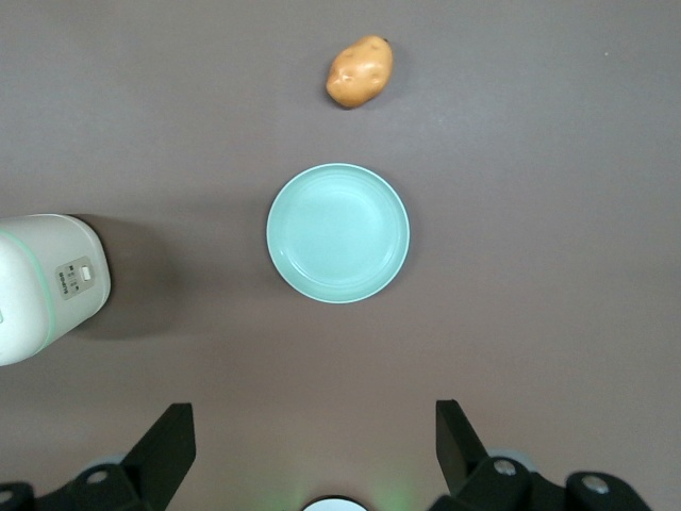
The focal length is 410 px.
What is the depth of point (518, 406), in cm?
65.6
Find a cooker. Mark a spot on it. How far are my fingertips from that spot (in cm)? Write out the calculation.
Where the fingertips would meet: at (319, 397), depth ≈ 15.5 cm
Cooker: at (43, 284), depth ≈ 46.6 cm
Forward = object depth - fingertip depth = 46.6 - 15.5 = 31.1 cm
Right of the fingertips ≈ -33.7 cm
Down from the fingertips ≈ -2.1 cm
Total distance = √(forward² + right² + down²) = √(31.1² + (-33.7)² + (-2.1)²) = 45.9 cm
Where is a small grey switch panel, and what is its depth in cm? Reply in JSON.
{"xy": [81, 278], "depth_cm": 53.1}
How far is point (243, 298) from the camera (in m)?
0.621
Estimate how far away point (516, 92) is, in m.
0.541
